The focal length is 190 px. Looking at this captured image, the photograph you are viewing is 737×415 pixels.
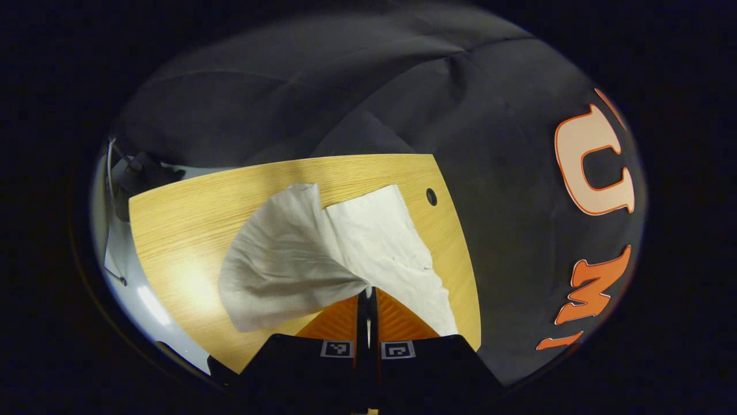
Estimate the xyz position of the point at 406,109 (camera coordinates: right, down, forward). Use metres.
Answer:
(0.116, -0.369, 0.490)

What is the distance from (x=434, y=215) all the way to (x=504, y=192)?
0.233 metres

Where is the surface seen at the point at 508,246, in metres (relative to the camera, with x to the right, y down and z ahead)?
(0.445, 0.126, 0.461)

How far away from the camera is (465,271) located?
566 mm

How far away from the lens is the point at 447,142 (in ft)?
1.668

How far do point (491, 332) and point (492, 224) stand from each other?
65.7 centimetres

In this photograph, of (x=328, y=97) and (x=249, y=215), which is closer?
(x=249, y=215)

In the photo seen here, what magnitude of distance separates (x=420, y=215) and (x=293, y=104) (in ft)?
1.762

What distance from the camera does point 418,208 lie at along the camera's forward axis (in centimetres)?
48.8

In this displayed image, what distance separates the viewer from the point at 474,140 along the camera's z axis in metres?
0.442

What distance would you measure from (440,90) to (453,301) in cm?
74.1

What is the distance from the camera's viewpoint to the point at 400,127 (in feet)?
1.810

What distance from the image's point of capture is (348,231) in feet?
1.032

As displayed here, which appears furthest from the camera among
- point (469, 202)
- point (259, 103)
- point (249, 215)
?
point (469, 202)

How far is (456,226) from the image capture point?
0.592 m

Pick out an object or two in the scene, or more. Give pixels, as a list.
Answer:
- wooden table (173, 230)

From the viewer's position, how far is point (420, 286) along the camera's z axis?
376 mm
